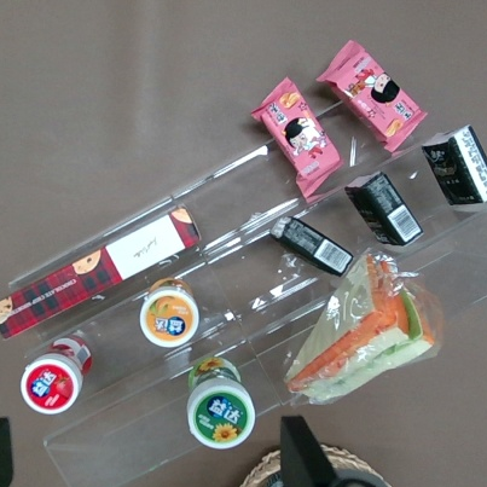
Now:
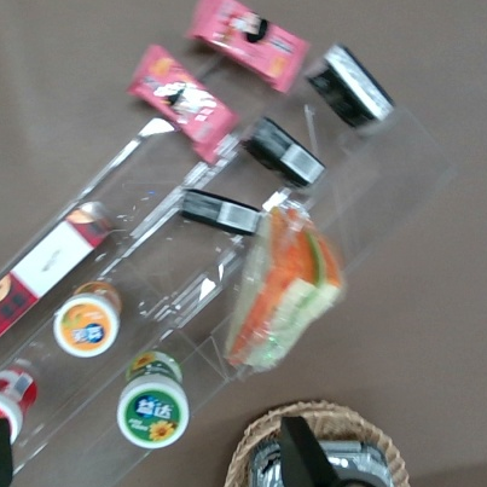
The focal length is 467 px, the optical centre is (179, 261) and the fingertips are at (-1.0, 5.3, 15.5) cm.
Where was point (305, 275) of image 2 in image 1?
[402, 326]
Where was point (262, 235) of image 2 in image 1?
[357, 278]
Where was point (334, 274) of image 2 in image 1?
[427, 332]
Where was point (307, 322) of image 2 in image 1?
[384, 369]
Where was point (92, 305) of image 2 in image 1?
[182, 299]
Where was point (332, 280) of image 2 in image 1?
[427, 337]
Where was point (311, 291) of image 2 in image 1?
[404, 342]
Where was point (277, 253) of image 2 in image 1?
[376, 298]
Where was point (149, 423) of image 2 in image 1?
[216, 423]
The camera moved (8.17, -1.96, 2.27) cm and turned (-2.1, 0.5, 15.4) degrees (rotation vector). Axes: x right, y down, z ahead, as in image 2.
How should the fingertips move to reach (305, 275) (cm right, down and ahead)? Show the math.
In image 1: (402, 326)
Lens distortion: small
Without the rotation = (402, 326) rotated by (2.1, -0.5, -15.4) degrees = (404, 248)
Disparity in x = 404 - 305 = 99 px
Pixels from centre = 404 - 179 = 225 px
Depth = (focal length · move right - pixels from centre · move ahead) / disparity = (467 · 8.17 - 225 · 2.27) / 99 = (3815.39 - 510.75) / 99 = 3304.64 / 99 = 33.4 cm
Right of the camera = (x - centre x) · depth / focal length = (305 - 179) · 33.4 / 467 = 9.0 cm
Down from the camera = (y - centre y) · depth / focal length = (275 - 261) · 33.4 / 467 = 1.0 cm
From the fingertips = (right, down, depth) - fingertips = (9.0, 1.0, 33.4) - (-1.0, 5.3, 15.5) = (10.0, -4.3, 17.9) cm
If I closed now, would that point be between the fingertips? no
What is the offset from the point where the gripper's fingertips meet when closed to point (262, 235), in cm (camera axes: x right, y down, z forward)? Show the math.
In image 1: (357, 278)
Lens distortion: small
Without the rotation = (357, 278) rotated by (2.1, -0.5, -15.4) degrees = (348, 214)
Disparity in x = 348 - 262 = 86 px
Pixels from centre = 348 - 179 = 169 px
Depth = (focal length · move right - pixels from centre · move ahead) / disparity = (467 · 8.17 - 169 · 2.27) / 86 = (3815.39 - 383.63) / 86 = 3431.76 / 86 = 39.9 cm
Right of the camera = (x - centre x) · depth / focal length = (262 - 179) · 39.9 / 467 = 7.1 cm
Down from the camera = (y - centre y) · depth / focal length = (235 - 261) · 39.9 / 467 = -2.2 cm
From the fingertips = (right, down, depth) - fingertips = (7.1, -2.2, 39.9) - (-1.0, 5.3, 15.5) = (8.1, -7.5, 24.4) cm
If I closed now, would that point be between the fingertips? no
